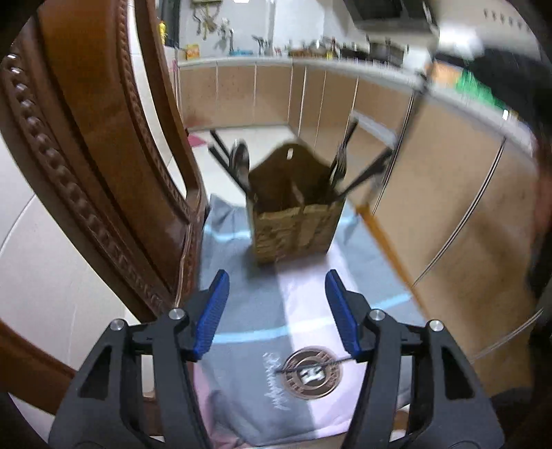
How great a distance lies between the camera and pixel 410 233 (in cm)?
71.9

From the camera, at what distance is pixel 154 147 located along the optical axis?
23.2cm

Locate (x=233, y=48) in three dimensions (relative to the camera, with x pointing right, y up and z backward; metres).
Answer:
(-0.492, 1.947, -1.792)

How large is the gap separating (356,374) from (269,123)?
2.312 meters

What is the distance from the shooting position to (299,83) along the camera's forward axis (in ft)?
5.365

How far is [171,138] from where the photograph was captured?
12.41 inches

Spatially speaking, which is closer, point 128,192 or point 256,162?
point 128,192

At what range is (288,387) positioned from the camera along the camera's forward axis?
0.765 feet

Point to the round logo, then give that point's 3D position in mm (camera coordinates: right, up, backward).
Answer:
(310, 372), at (50, -223, -248)

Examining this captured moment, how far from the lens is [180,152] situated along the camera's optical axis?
34.0 cm

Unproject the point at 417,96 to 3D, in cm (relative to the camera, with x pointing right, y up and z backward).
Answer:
(51.0, 44.3, -54.4)

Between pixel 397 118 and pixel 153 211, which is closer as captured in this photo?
pixel 153 211

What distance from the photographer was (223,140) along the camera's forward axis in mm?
1860

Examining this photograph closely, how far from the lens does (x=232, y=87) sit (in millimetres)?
1787

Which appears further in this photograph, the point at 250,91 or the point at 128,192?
the point at 250,91

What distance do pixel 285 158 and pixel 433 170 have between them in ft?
1.897

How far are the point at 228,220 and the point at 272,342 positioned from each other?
286mm

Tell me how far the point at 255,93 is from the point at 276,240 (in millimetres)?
2021
